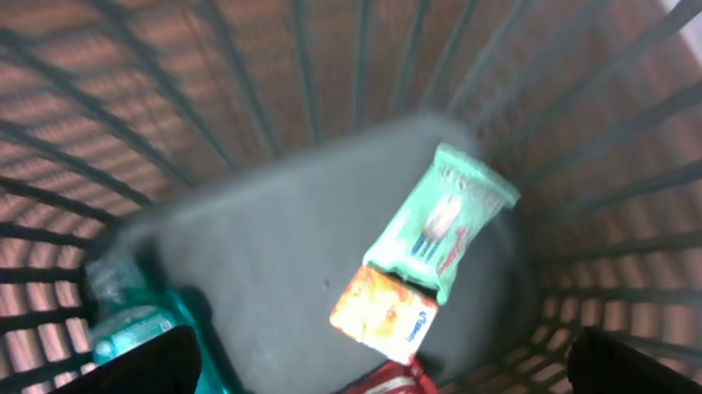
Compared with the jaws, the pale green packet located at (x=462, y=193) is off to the right.
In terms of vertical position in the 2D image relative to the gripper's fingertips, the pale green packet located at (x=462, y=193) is further up.
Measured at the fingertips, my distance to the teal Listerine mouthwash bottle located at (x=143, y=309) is 25.5 centimetres.
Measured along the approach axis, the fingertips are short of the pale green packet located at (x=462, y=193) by 24.1 centimetres.
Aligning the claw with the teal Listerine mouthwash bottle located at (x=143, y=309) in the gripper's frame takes 17.3 centimetres left and 11.4 centimetres down.
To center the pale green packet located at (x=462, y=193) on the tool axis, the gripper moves 7.1 centimetres right and 6.1 centimetres down.
